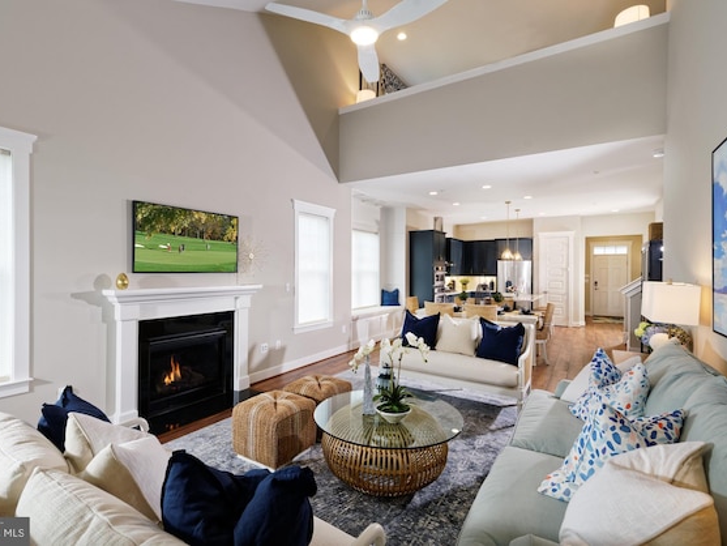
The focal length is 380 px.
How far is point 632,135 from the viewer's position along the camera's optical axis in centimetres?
405

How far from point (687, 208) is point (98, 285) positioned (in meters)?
4.97

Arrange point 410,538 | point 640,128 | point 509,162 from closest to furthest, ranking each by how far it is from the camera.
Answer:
point 410,538
point 640,128
point 509,162

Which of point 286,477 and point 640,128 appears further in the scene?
point 640,128

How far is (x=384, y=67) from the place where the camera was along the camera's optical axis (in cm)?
713

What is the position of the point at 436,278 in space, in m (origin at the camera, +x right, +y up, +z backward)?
(1.68, -0.14, -8.75)

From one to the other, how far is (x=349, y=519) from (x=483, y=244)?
9.59 m

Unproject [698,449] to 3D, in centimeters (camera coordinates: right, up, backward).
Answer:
(102, -54, -116)

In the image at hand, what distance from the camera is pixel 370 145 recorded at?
5845 mm

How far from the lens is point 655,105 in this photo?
3.94 meters

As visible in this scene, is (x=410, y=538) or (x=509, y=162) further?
(x=509, y=162)

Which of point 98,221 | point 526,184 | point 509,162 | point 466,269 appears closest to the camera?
point 98,221

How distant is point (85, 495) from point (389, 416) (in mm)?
1792

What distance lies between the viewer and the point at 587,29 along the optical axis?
5.90 m

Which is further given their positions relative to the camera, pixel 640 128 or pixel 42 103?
pixel 640 128

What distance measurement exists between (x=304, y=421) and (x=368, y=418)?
587mm

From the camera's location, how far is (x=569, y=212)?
889 cm

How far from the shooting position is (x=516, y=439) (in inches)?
87.3

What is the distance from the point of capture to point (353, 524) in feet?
6.97

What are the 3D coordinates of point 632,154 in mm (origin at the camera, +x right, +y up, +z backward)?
(3211, 1411, -4564)

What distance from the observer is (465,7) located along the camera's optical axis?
5.43 metres

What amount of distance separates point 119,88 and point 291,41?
2804 mm

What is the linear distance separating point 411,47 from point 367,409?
629 centimetres
